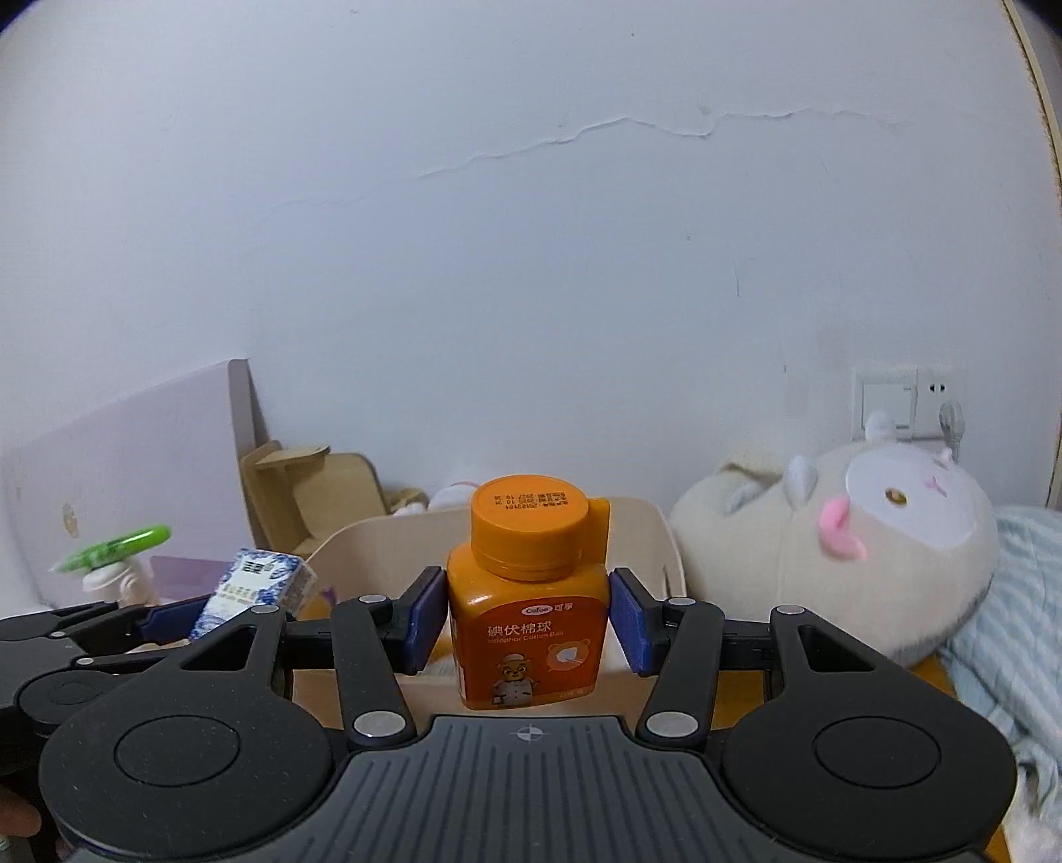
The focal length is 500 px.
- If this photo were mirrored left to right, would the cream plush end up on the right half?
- No
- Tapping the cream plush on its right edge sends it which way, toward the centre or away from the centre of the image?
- Toward the centre
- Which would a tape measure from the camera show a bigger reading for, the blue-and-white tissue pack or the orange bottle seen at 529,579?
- The blue-and-white tissue pack
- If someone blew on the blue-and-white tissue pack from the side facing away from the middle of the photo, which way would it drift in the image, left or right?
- Right
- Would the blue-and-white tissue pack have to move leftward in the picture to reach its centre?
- No
